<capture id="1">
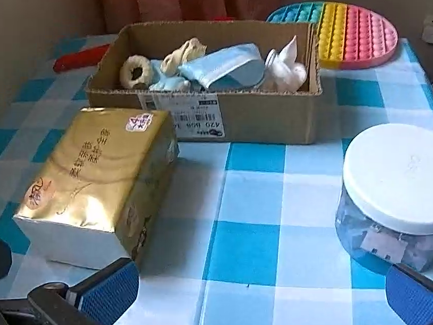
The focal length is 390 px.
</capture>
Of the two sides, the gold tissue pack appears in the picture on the left.
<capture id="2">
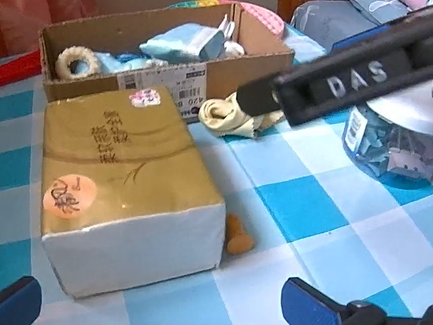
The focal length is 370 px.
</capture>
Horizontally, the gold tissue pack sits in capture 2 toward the left.
